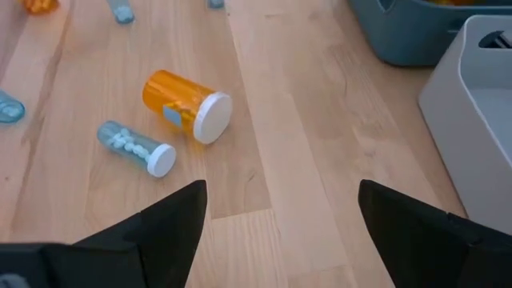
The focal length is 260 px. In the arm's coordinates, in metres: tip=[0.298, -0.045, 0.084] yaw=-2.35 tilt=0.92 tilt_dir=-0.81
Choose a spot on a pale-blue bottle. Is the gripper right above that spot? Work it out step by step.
Pale-blue bottle: pixel (137, 147)
Where the gripper would land: (266, 241)
Gap right in the picture ≈ -0.103 m
Gap up in the picture ≈ 0.064 m
Picture right, in the arm's axes = (cos(yaw), sin(yaw)) = (cos(-2.35), sin(-2.35)) = (-0.703, -0.711)
Picture up, in the arm's axes = (-sin(yaw), cos(yaw)) = (0.711, -0.703)
Move = gap right × picture right + gap up × picture up = -0.103 × (-0.703, -0.711) + 0.064 × (0.711, -0.703) = (0.118, 0.028) m
Target = tip + move = (0.298, -0.045) + (0.118, 0.028) = (0.416, -0.017) m
Length of the move = √(0.118² + 0.028²) = 0.121 m
Lined up (within 0.02 m)? 0.121 ≥ 0.02, so no
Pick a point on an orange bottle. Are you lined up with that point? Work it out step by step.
Orange bottle: pixel (188, 104)
Where the gripper would land: (266, 241)
Gap right in the picture ≈ -0.062 m
Gap up in the picture ≈ 0.093 m
Picture right, in the arm's axes = (cos(yaw), sin(yaw)) = (cos(-2.35), sin(-2.35)) = (-0.703, -0.711)
Picture up, in the arm's axes = (-sin(yaw), cos(yaw)) = (0.711, -0.703)
Move = gap right × picture right + gap up × picture up = -0.062 × (-0.703, -0.711) + 0.093 × (0.711, -0.703) = (0.110, -0.021) m
Target = tip + move = (0.298, -0.045) + (0.110, -0.021) = (0.408, -0.066) m
Length of the move = √(0.110² + (-0.021)²) = 0.112 m
Lined up (within 0.02 m)? 0.112 ≥ 0.02, so no
